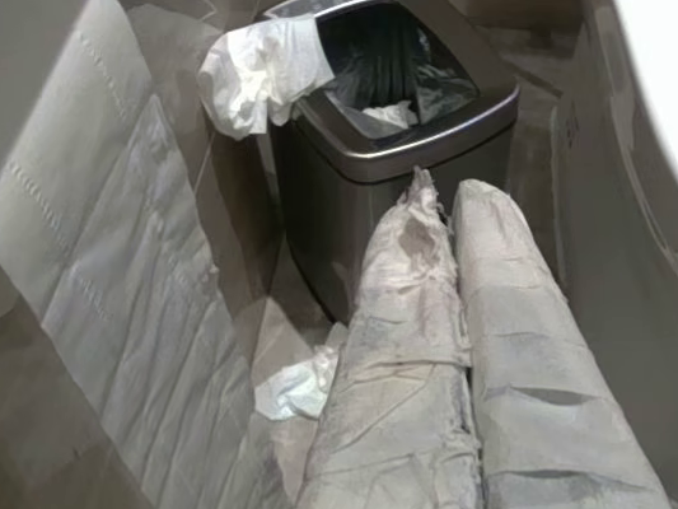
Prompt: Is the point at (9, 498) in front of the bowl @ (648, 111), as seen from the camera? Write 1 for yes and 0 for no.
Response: 1

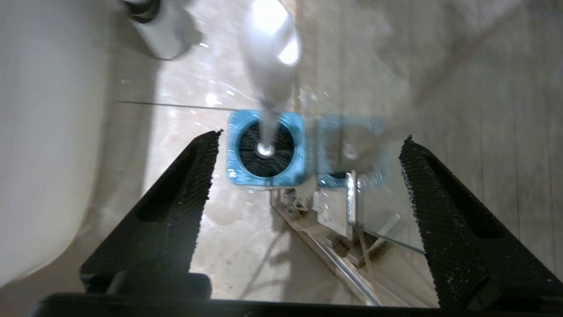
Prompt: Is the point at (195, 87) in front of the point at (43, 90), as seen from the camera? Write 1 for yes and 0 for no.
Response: 0

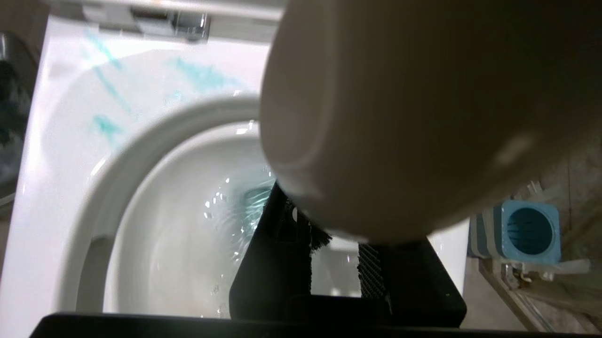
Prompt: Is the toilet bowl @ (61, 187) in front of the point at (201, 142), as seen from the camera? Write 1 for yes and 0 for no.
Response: 1

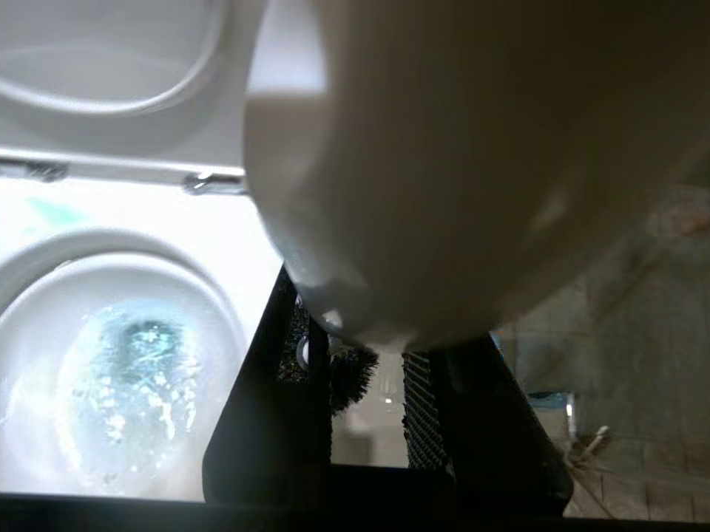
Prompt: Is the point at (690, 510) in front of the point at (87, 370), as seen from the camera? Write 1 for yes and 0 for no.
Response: 0

